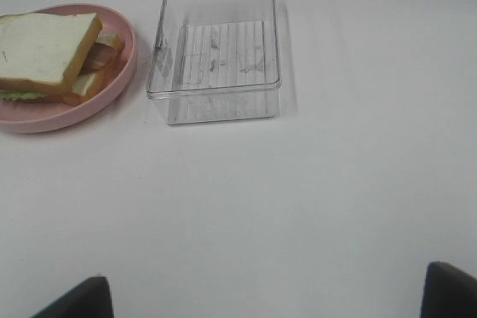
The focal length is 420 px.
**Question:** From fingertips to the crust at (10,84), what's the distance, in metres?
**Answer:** 0.44 metres

